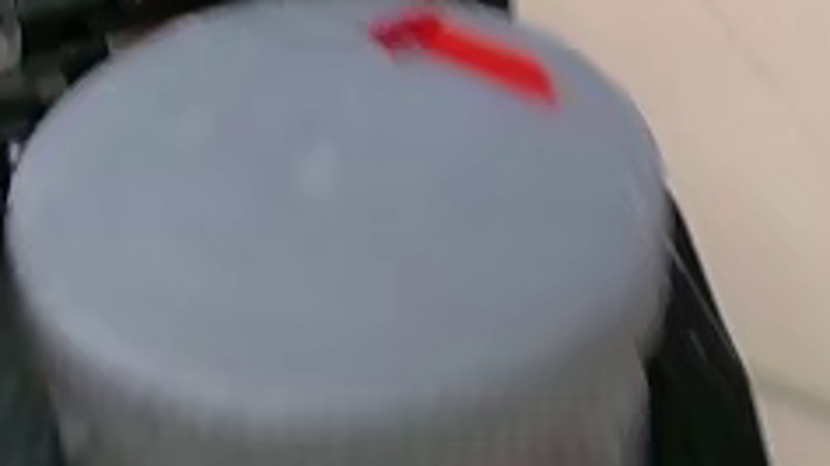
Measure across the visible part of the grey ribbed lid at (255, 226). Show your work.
True size: about 4.6 cm
Edge pixels: (13, 247), (662, 193)
Apparent size = sqrt((662 - 13)^2 + (247 - 193)^2) = 651 px
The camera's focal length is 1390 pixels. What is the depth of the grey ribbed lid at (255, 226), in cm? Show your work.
Depth = focal length * true size / apparent size = 1390 * 4.6 / 651 = 9.8 cm
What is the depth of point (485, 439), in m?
0.086
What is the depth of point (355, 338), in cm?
8.6
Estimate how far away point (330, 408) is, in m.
0.083
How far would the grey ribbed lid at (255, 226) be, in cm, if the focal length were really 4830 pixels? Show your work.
Depth = focal length * true size / apparent size = 4830 * 4.6 / 651 = 34.1 cm
